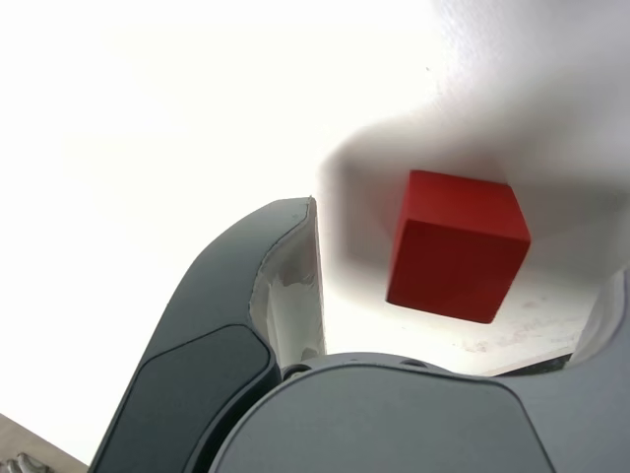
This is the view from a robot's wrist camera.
viewer distance to the red cube at <454, 244>	0.13 m
viewer distance to the point at <283, 152>	0.17 m
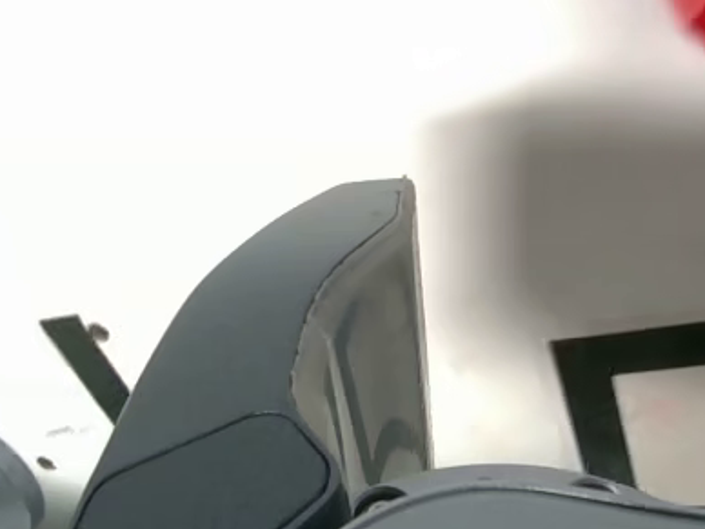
viewer distance to the point at <204, 231>	0.24 m
viewer distance to the point at <133, 39>	0.21 m
